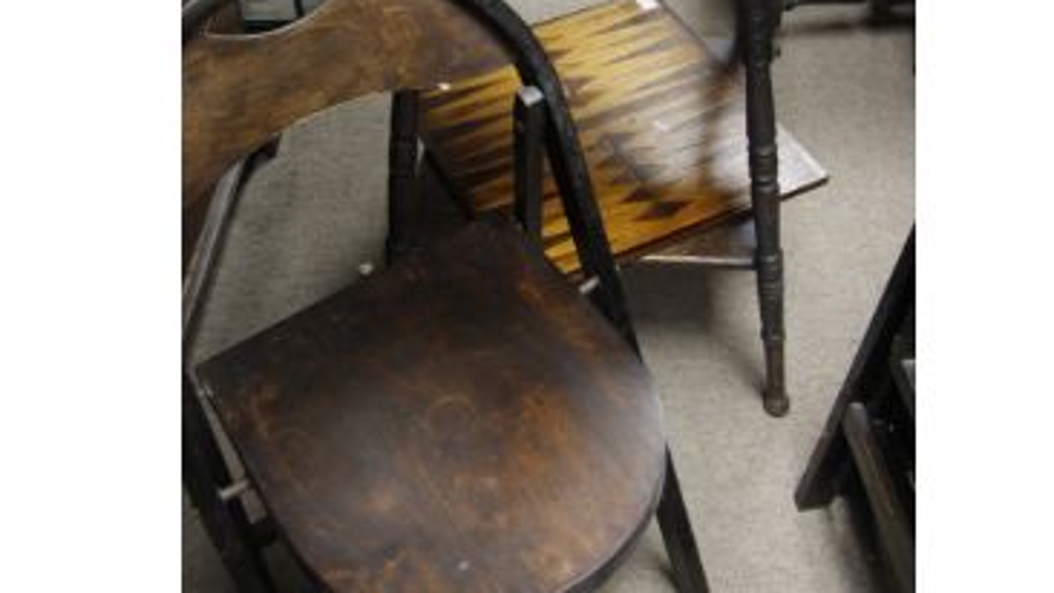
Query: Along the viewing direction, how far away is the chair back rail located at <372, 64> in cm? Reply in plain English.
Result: From the lens, the chair back rail located at <372, 64> is about 131 centimeters away.
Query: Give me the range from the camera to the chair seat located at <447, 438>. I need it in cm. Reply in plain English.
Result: The picture puts the chair seat located at <447, 438> at a depth of 130 centimeters.
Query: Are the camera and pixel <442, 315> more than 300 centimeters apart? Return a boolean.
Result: False
